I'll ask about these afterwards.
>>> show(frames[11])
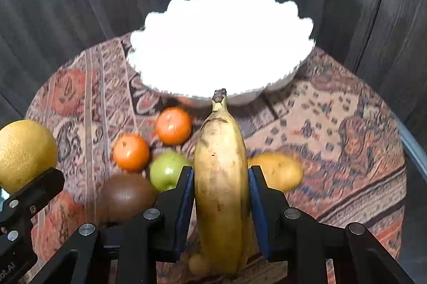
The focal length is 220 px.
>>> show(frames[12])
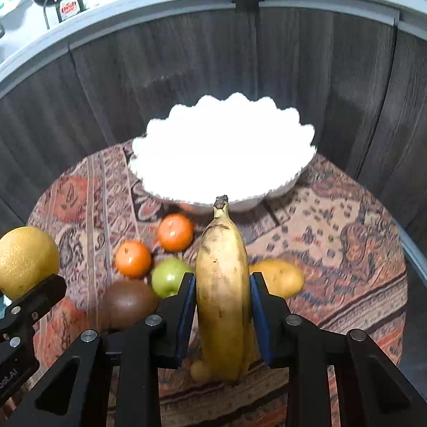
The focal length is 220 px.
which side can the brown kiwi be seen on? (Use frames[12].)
Left
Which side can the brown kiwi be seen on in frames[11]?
Left
